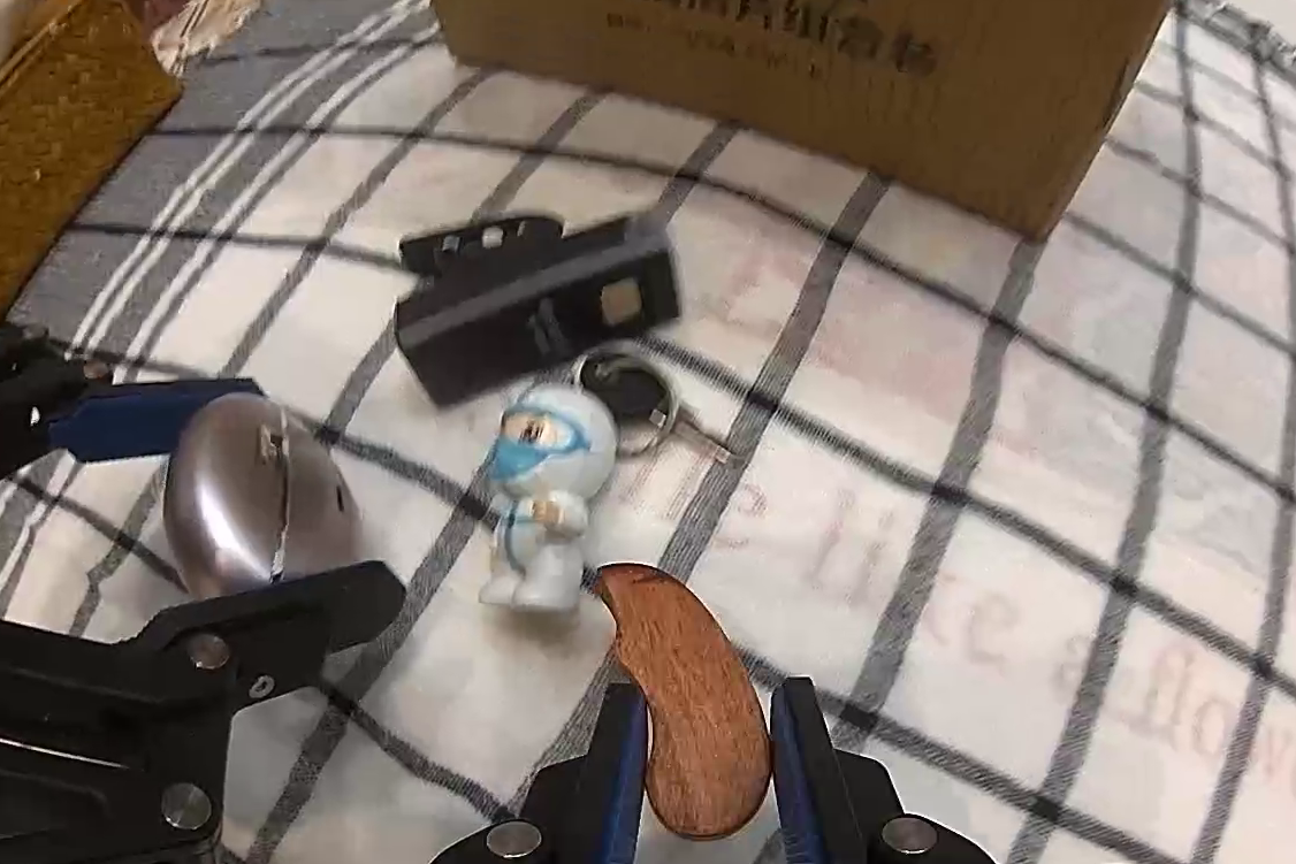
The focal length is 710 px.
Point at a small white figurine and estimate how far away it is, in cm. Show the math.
Location: (556, 448)
Endpoints: (520, 610), (569, 385)
Span in the image = √((569 − 520)² + (610 − 385)²) = 230 px
Physical span ≈ 4.9 cm
Depth = focal length × physical span / span in the image = 710 × 4.9 / 230 = 15.1 cm
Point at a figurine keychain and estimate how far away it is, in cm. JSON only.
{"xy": [639, 396], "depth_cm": 16.6}
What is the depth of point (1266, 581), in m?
0.154
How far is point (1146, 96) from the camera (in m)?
0.220
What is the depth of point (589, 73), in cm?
20.8
